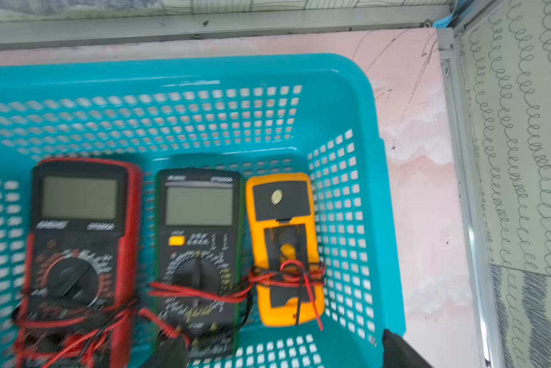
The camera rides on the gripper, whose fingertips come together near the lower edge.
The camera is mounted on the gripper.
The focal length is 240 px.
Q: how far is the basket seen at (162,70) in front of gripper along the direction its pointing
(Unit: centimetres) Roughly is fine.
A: roughly 12 centimetres
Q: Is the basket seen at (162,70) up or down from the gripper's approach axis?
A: up
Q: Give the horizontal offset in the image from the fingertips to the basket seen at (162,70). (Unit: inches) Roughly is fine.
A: left 3 inches
